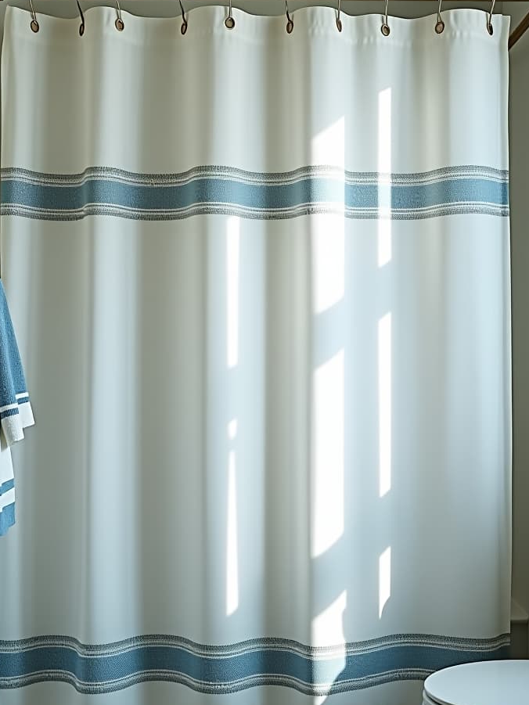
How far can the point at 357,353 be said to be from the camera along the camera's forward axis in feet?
6.66

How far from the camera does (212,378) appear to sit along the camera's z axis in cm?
197

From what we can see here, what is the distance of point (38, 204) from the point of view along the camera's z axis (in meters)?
2.02

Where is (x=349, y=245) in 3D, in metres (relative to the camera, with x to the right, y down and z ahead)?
(0.22, -0.28, 2.05)

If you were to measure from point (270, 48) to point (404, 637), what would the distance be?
158 centimetres

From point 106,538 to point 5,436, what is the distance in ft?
1.36

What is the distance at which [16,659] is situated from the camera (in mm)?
1982

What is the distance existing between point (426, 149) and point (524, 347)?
63 cm

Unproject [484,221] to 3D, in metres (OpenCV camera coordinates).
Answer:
(0.56, -0.34, 2.02)

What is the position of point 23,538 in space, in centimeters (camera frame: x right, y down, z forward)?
(-62, 48, 200)

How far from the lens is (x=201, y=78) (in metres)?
2.02

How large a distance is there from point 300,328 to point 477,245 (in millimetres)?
501

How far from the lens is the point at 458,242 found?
6.61 ft

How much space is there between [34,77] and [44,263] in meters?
0.47

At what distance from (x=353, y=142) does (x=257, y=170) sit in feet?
0.86

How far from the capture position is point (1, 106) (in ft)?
6.60

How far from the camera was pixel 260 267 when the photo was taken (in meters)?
2.03

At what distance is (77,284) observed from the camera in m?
2.02
